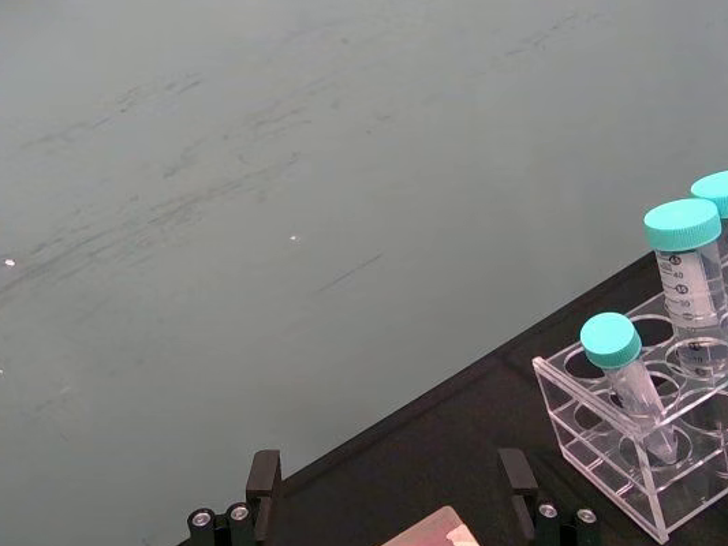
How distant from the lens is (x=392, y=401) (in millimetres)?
860

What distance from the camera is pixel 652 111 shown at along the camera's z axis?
2.936ft

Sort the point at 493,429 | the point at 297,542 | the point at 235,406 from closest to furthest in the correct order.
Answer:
the point at 297,542 < the point at 493,429 < the point at 235,406

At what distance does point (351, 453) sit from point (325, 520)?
0.064 metres

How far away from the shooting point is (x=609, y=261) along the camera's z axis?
96.0cm

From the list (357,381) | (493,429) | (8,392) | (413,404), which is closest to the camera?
(493,429)

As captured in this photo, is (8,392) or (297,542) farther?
(8,392)

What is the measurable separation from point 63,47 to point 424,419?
55.8 cm

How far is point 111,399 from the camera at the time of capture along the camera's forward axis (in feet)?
2.284

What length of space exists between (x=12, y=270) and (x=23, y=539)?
36.0cm

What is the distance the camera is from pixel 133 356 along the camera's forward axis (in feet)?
2.277

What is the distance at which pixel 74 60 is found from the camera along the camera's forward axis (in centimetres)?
59.5

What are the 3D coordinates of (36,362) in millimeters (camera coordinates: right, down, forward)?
(-403, 110, 653)

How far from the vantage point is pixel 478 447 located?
0.448 meters

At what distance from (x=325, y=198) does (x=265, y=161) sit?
0.314ft

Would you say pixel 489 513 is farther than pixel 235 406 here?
No

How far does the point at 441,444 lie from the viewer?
46.2 cm

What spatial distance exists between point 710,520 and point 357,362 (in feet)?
1.743

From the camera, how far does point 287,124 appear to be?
27.38 inches

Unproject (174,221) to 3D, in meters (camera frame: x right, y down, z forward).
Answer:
(-0.240, -0.065, 0.675)

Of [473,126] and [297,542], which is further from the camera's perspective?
[473,126]

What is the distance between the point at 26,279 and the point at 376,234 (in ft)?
1.470

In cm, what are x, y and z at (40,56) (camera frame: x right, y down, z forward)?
(-36.0, -24.1, 58.3)
